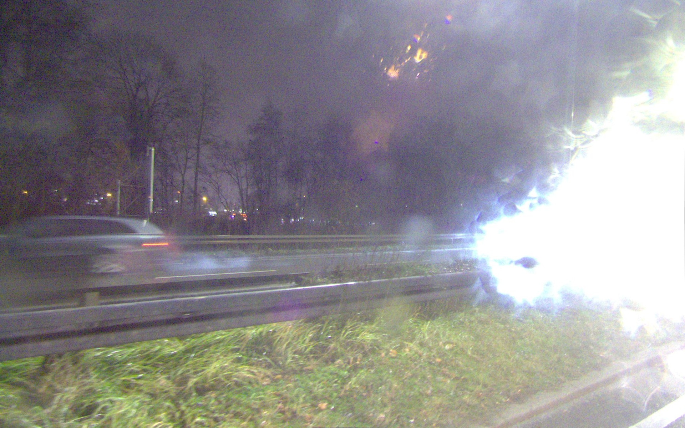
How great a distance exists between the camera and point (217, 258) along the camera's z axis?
34.2 ft

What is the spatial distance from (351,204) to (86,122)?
54.1ft

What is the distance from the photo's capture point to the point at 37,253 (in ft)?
26.0

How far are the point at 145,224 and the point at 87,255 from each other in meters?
1.39

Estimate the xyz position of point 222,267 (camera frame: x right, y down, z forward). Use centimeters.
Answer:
(-346, 139, 995)

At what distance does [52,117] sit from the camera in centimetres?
1656

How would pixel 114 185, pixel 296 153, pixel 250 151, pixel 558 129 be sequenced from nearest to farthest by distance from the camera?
pixel 558 129 → pixel 114 185 → pixel 296 153 → pixel 250 151

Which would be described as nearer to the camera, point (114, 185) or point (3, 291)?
point (3, 291)

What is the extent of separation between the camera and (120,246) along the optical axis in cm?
874

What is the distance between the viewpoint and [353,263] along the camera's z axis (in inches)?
160

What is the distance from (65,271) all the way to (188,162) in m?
34.6

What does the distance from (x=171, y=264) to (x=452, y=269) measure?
25.9 ft

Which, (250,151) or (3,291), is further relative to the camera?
(250,151)

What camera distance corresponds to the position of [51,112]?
1880 cm

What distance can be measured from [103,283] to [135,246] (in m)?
1.05

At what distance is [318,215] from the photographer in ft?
70.8

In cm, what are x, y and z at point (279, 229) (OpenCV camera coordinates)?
(-337, 61, 1800)

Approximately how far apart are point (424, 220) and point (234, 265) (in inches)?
667

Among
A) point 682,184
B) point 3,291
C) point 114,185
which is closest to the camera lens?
point 3,291

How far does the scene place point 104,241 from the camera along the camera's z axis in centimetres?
857

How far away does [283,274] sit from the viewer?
845 centimetres

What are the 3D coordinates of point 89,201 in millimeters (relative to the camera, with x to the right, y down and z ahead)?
(-10284, -581, 14145)

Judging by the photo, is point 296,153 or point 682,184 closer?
point 296,153
